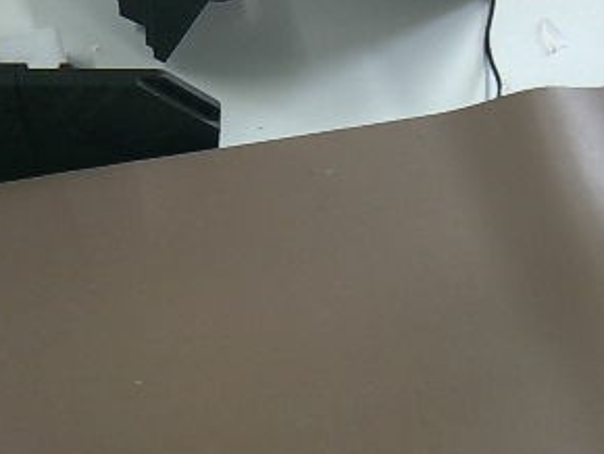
Estimate the distance from the camera to point x=500, y=98. In mm, please. Reply in plain English.

Depth: 592 millimetres.

depth from camera for point x=51, y=225
In mm, please. Reply in plain English.

527 millimetres.

Is point x=538, y=357 more than 300 millimetres from where the picture was taken? Return a boolean.

True

